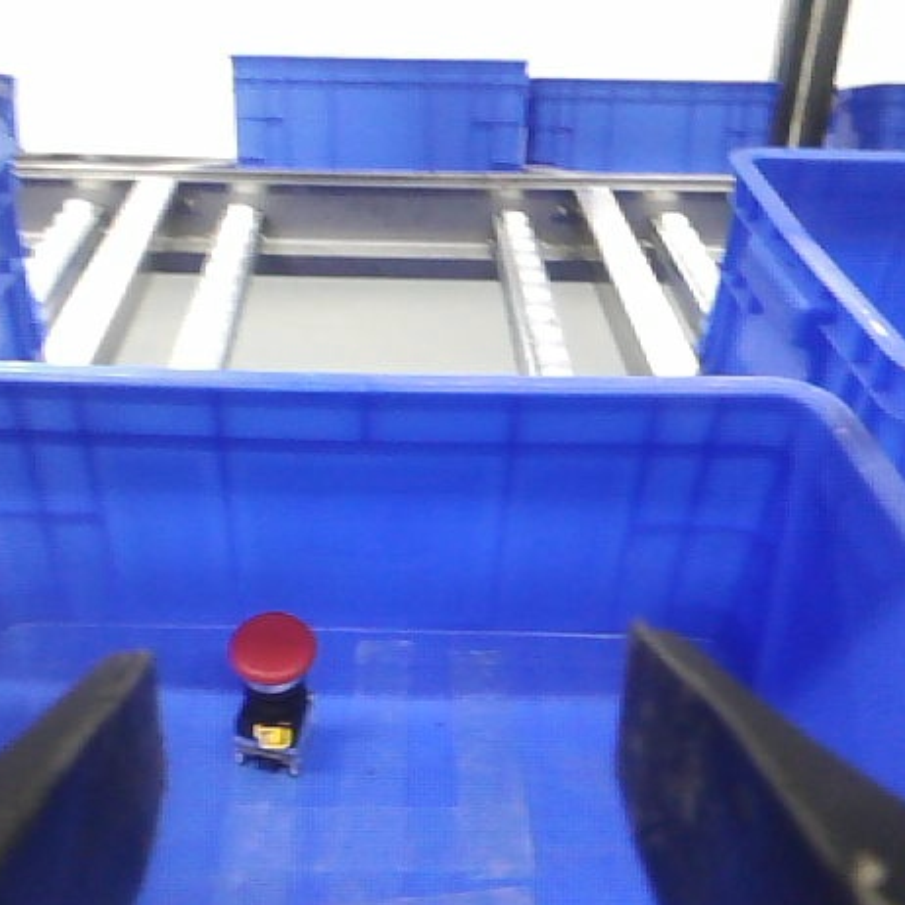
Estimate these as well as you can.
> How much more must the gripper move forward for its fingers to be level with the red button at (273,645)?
27.2 cm
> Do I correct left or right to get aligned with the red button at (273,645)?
left
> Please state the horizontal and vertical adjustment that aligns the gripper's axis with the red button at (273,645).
left by 4.8 cm, down by 16.2 cm
